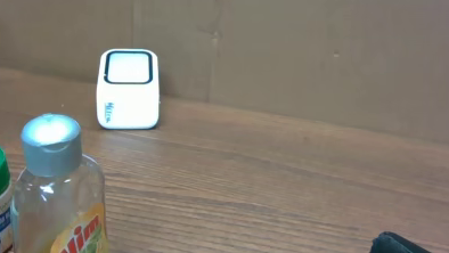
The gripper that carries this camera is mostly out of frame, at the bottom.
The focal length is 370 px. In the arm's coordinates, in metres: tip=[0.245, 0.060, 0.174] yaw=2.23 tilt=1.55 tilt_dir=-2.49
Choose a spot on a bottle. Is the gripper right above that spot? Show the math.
Bottle: at (58, 213)
Where the gripper would land: below the picture
Error right in the picture ≈ -0.073 m
Error up in the picture ≈ 0.096 m
Picture right, in the arm's axes = (cos(yaw), sin(yaw)) = (cos(2.23), sin(2.23)) = (-0.612, 0.790)
Picture up, in the arm's axes = (-sin(yaw), cos(yaw)) = (-0.790, -0.612)
Move = error right × picture right + error up × picture up = -0.073 × (-0.612, 0.790) + 0.096 × (-0.790, -0.612) = (-0.031, -0.116) m
Target = tip + move = (0.245, 0.060) + (-0.031, -0.116) = (0.214, -0.056) m
Distance to move = √((-0.031)² + (-0.116)²) = 0.120 m
Lined up (within 0.02 m)? 0.120 ≥ 0.02, so no
